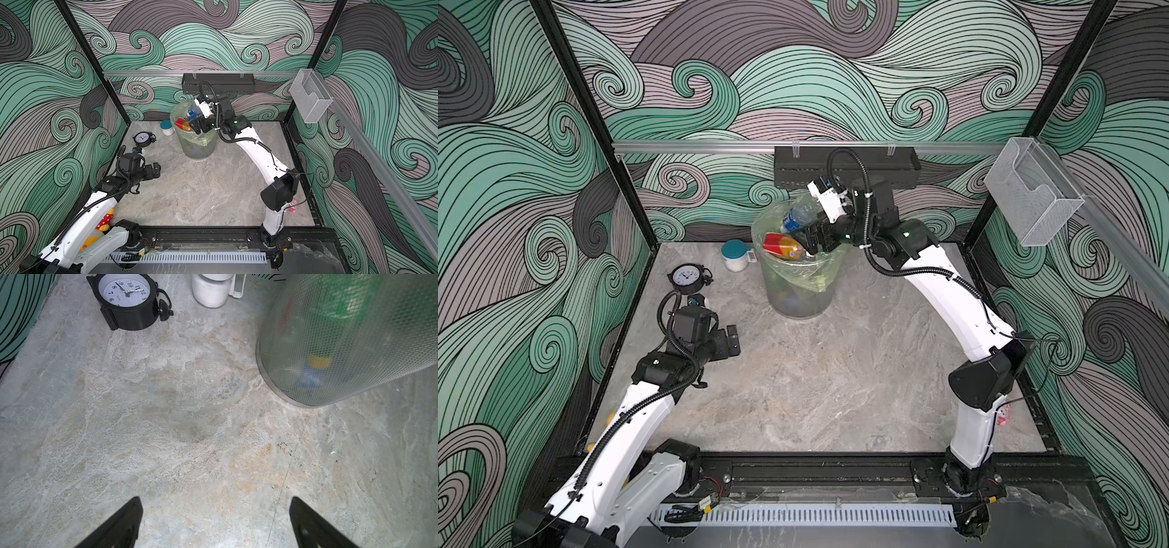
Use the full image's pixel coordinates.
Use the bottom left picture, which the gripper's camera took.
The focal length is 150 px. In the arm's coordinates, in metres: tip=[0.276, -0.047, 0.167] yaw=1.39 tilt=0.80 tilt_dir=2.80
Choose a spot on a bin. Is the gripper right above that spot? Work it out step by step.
Bin: at (343, 345)
Where the gripper would land: (197, 482)
Gap right in the image ≈ 0.152 m
Gap up in the image ≈ 0.143 m
Image right, in the arm's axes = (cos(yaw), sin(yaw)) = (cos(1.39), sin(1.39)) = (0.180, 0.984)
Image up, in the arm's axes = (-sin(yaw), cos(yaw)) = (-0.984, 0.180)
Move = gap right · image right + gap up · image up = 0.152 · (0.180, 0.984) + 0.143 · (-0.984, 0.180) = (-0.113, 0.175) m
New position = tip + move = (0.276, -0.047) + (-0.113, 0.175) = (0.163, 0.128) m
Length of the move = √((-0.113)² + 0.175²) = 0.208 m
Lined up (within 0.02 m)? 0.208 ≥ 0.02, so no
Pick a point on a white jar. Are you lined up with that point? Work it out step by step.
White jar: at (211, 290)
Where the gripper would land: (197, 482)
Gap right in the image ≈ 0.015 m
Gap up in the image ≈ 0.343 m
Image right, in the arm's axes = (cos(yaw), sin(yaw)) = (cos(1.39), sin(1.39)) = (0.180, 0.984)
Image up, in the arm's axes = (-sin(yaw), cos(yaw)) = (-0.984, 0.180)
Move = gap right · image right + gap up · image up = 0.015 · (0.180, 0.984) + 0.343 · (-0.984, 0.180) = (-0.335, 0.076) m
New position = tip + move = (0.276, -0.047) + (-0.335, 0.076) = (-0.059, 0.029) m
Length of the move = √((-0.335)² + 0.076²) = 0.344 m
Lined up (within 0.02 m)? 0.344 ≥ 0.02, so no
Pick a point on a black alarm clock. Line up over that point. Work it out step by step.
Black alarm clock: at (125, 299)
Where the gripper would land: (197, 482)
Gap right in the image ≈ -0.144 m
Gap up in the image ≈ 0.298 m
Image right, in the arm's axes = (cos(yaw), sin(yaw)) = (cos(1.39), sin(1.39)) = (0.180, 0.984)
Image up, in the arm's axes = (-sin(yaw), cos(yaw)) = (-0.984, 0.180)
Move = gap right · image right + gap up · image up = -0.144 · (0.180, 0.984) + 0.298 · (-0.984, 0.180) = (-0.319, -0.088) m
New position = tip + move = (0.276, -0.047) + (-0.319, -0.088) = (-0.043, -0.135) m
Length of the move = √((-0.319)² + (-0.088)²) = 0.331 m
Lined up to begin with (within 0.02 m)? 0.331 ≥ 0.02, so no
